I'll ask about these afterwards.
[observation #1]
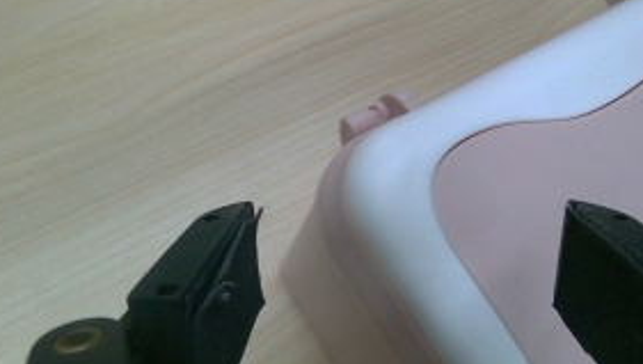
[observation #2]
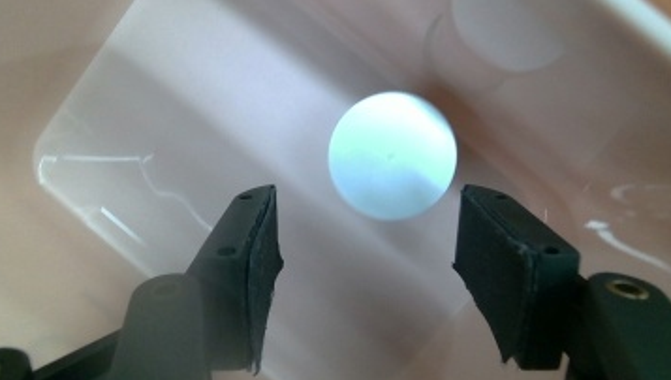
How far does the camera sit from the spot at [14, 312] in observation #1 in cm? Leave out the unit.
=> 24
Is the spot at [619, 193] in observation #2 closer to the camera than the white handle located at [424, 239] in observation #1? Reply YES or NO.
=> NO
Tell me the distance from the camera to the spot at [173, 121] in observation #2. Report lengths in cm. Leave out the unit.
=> 19
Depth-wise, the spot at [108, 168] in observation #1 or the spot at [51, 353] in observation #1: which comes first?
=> spot at [51, 353] in observation #1
